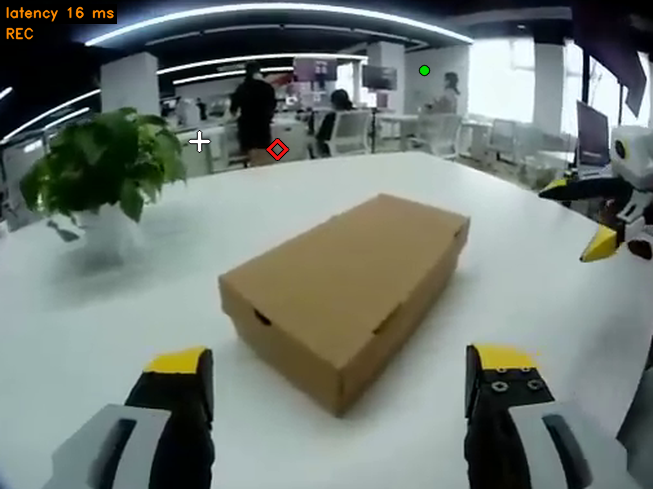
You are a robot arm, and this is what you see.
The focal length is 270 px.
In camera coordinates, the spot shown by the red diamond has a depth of 2918 mm.
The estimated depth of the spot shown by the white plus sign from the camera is 2659 mm.
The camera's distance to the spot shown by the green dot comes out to 5274 mm.
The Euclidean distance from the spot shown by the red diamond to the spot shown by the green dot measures 4835 mm.
